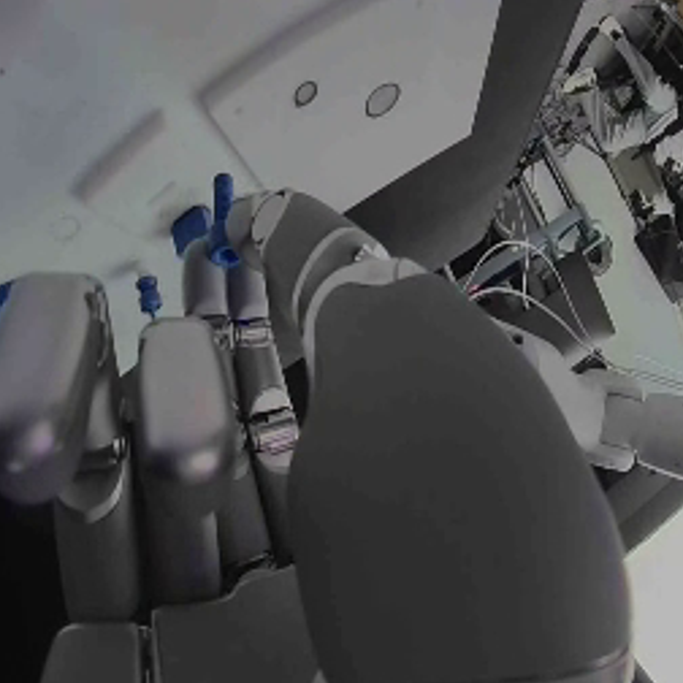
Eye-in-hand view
Q1. Is the surface at (128, 126) farther from the camera than the surface at (399, 188), or is it the other way around?
A1. surface at (399, 188)

Q2. Tell which is farther away: the surface at (584, 321) or the surface at (191, 185).
A2. surface at (584, 321)

Q3. Identify the one closer to the camera: the surface at (624, 416) or the surface at (96, 223).
A3. surface at (96, 223)

Q4. How much is the distance from the surface at (624, 416) to the surface at (529, 4) in meters? Leave out the unit.
A4. 0.449

Q5. From where this photo was taken, how far away is the surface at (529, 4) in meters? Leave out the unit.
A5. 0.171

Q6. What distance separates the surface at (584, 321) from the surface at (191, 185) in meters? Leave out the unit.
A6. 1.555

Q7. What is the Euclidean distance between the surface at (399, 188) and the surface at (128, 126) in meters? Leave out the unit.
A7. 0.234

